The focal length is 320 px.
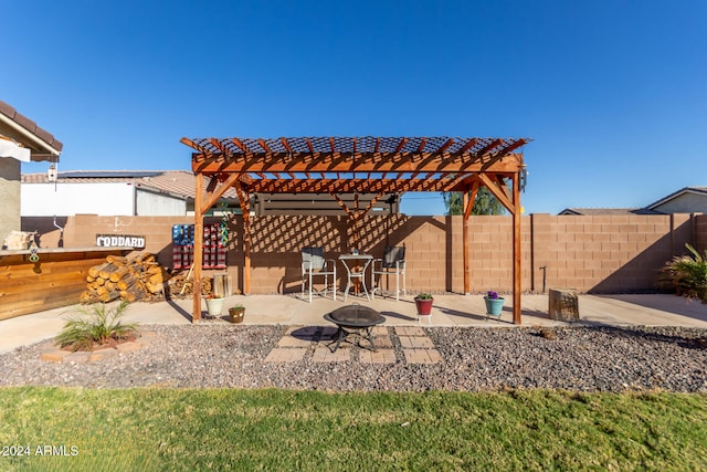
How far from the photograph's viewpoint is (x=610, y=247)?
22.7 ft

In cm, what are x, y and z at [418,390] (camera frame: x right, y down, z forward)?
(53, 126, 258)

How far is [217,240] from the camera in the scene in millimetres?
6910

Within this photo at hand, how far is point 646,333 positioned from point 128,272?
859cm

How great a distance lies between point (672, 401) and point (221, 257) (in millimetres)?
7042

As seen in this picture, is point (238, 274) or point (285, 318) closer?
point (285, 318)

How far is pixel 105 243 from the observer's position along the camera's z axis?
21.5ft

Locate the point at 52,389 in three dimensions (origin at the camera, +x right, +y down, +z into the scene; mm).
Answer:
(-2479, 1265, 2600)

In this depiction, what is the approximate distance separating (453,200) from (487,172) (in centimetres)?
1108

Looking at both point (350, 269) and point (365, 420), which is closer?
point (365, 420)

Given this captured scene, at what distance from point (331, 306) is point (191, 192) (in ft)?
36.7

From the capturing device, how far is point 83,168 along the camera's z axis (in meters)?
15.2

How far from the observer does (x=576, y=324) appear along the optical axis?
449 cm

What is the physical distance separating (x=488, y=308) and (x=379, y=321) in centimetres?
221

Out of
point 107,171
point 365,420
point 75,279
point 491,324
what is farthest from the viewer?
point 107,171

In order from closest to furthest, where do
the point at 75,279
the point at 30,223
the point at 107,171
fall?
the point at 75,279, the point at 30,223, the point at 107,171

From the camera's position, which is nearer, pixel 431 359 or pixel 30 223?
pixel 431 359

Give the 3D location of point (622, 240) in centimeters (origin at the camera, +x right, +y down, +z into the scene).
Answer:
(589, 10, 691)

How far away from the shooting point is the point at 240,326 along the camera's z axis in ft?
14.7

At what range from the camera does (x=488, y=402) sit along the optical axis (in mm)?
2352

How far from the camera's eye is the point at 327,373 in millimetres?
2951

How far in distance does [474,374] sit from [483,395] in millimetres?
434

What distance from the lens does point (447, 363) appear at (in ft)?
10.4
